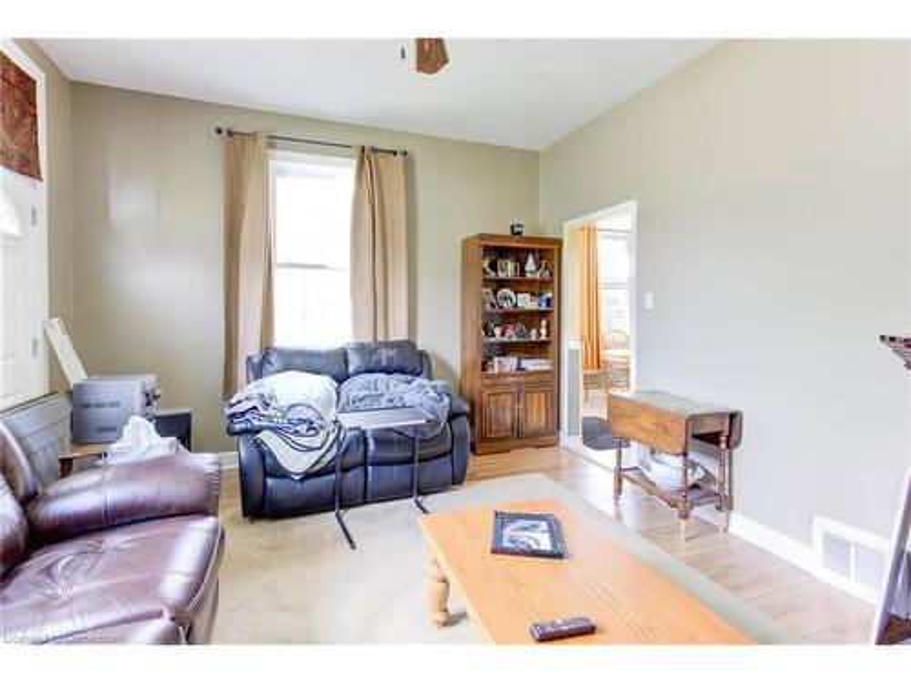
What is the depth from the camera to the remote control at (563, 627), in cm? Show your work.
Opposite edges: (530, 634), (595, 624)
Actual size across the line of sight ≈ 16.3 cm
Size in the image = √((595 - 530)² + (634 - 624)²) = 66 px
Focal length ≈ 470 px
Distance from the camera = focal length · actual size / size in the image = 470 · 16.3 / 66 = 116.1 cm
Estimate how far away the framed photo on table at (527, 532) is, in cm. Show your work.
Opposite edges: (491, 532), (562, 536)
Actual size across the line of sight ≈ 24.7 cm
Size in the image = √((562 - 491)² + (536 - 532)²) = 71 px
Distance from the camera = focal length · actual size / size in the image = 470 · 24.7 / 71 = 163.5 cm
